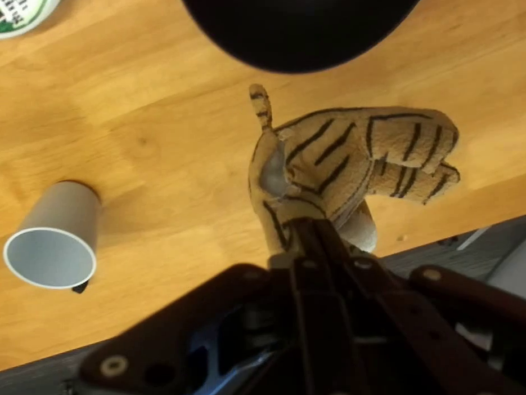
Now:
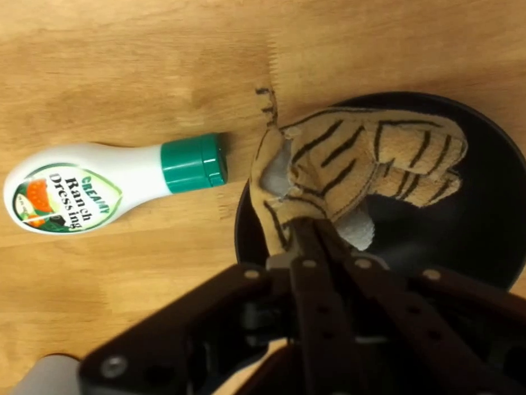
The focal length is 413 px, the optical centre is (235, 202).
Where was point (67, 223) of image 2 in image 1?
[8, 17]
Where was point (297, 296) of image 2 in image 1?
on the gripper
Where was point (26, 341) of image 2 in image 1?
[28, 177]
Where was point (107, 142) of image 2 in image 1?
out of view
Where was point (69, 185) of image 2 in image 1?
out of view
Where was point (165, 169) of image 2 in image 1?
out of view
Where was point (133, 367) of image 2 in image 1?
on the gripper
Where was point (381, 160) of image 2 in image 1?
moved
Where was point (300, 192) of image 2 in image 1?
moved
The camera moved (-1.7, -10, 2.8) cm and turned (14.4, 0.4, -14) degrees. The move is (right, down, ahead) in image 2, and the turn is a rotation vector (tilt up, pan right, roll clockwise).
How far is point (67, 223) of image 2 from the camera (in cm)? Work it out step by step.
Same point in image 1: (8, 17)
Lens distortion: small
Corrected for the turn = (8, 17) rotated by (-14.4, -0.4, 14) degrees = (60, 86)
Shift in y = 86 − 223 = -137 px
Pixels from centre = 86 − 202 = -116 px
Depth = (focal length × move down − pixels from centre × move ahead) / shift = (413 × (-10) − (-116) × 2.8) / (-137) = (-4130 − (-324.8)) / (-137) = -3805.2 / (-137) = 27.8 cm
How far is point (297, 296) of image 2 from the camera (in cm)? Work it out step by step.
Same point in image 1: it moves with the camera, so can't triangulate
Estimated depth ≈ 10.3 cm
